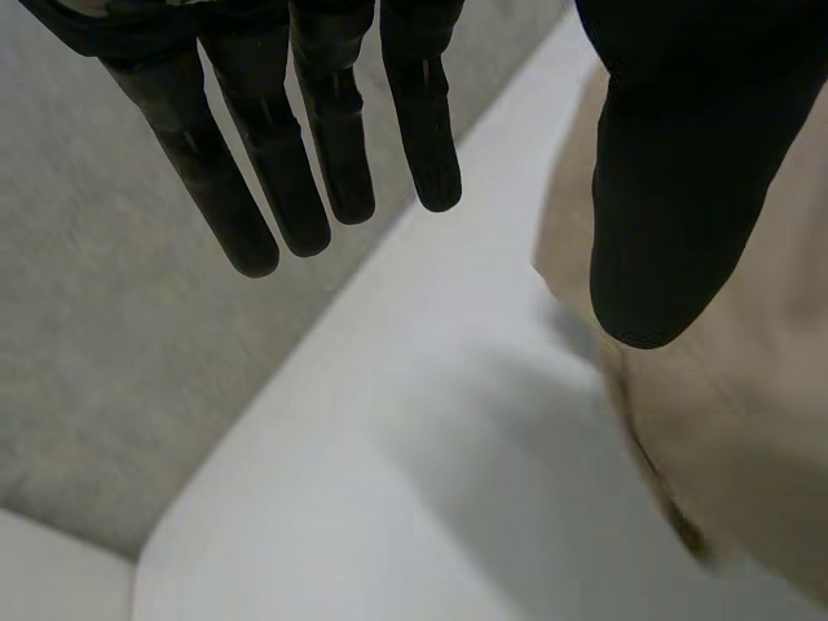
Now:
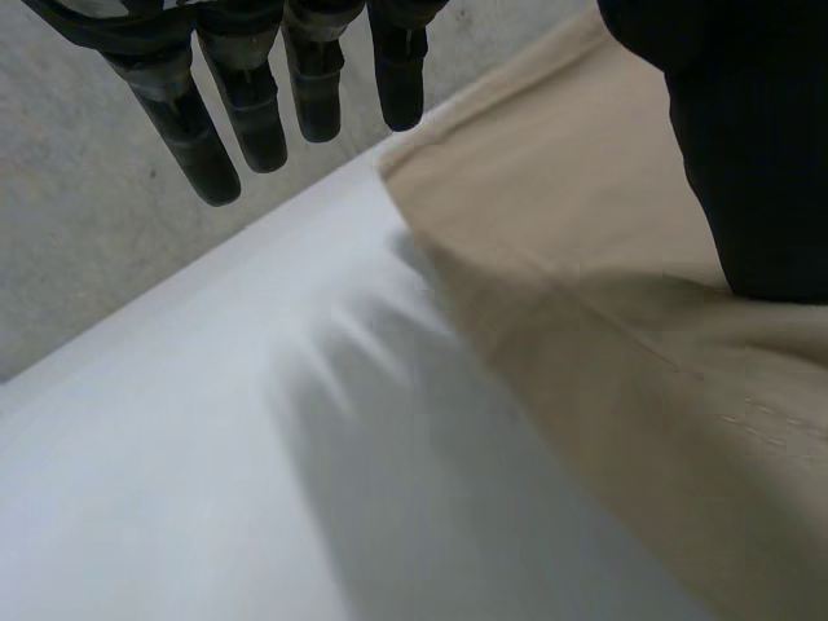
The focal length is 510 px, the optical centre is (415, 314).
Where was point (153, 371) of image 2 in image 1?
[389, 437]
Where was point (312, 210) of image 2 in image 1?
[437, 235]
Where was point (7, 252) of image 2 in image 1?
[162, 359]
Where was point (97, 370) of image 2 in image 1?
[306, 448]
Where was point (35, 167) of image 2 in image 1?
[166, 272]
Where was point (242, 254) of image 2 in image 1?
[385, 297]
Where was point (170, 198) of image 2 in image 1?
[286, 263]
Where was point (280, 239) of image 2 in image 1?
[423, 274]
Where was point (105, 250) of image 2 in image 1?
[243, 330]
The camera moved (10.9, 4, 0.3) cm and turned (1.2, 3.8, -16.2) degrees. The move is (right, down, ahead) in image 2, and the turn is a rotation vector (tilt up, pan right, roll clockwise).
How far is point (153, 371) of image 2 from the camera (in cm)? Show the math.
Match in image 1: (389, 437)
Lens distortion: small
Without the rotation = (389, 437) rotated by (-1.2, -3.8, 16.2) degrees = (320, 432)
Shift in x = 320 - 153 = 167 px
Pixels from centre = 320 - 415 = -95 px
Depth = (focal length * move right - pixels from centre * move ahead) / shift = (510 * 10.9 - (-95) * 0.3) / 167 = (5559 - (-28.5)) / 167 = 5587.5 / 167 = 33.5 cm
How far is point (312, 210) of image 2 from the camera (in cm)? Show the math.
Match in image 1: (437, 235)
Lens distortion: small
Without the rotation = (437, 235) rotated by (-1.2, -3.8, 16.2) degrees = (423, 250)
Shift in x = 423 - 312 = 111 px
Pixels from centre = 423 - 415 = 8 px
Depth = (focal length * move right - pixels from centre * move ahead) / shift = (510 * 10.9 - 8 * 0.3) / 111 = (5559 - 2.4) / 111 = 5556.6 / 111 = 50.1 cm
